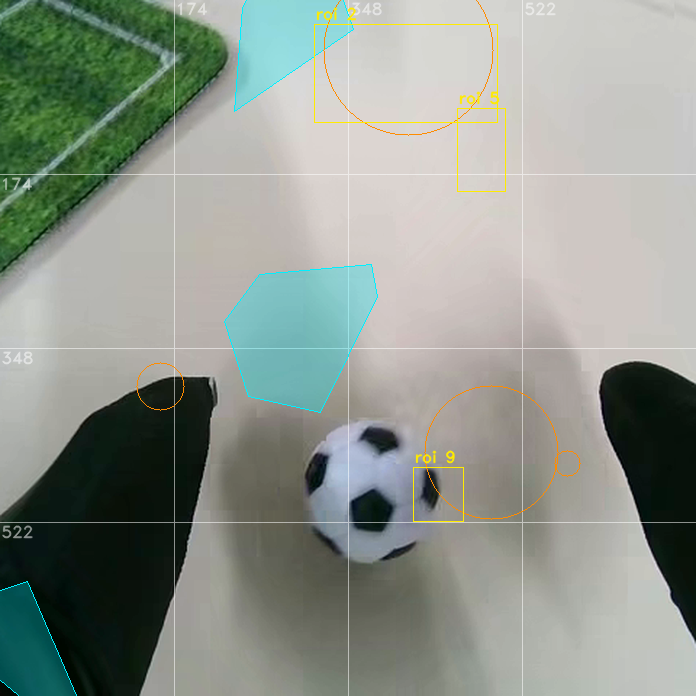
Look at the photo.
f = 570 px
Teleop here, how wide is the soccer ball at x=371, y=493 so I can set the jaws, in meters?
0.021
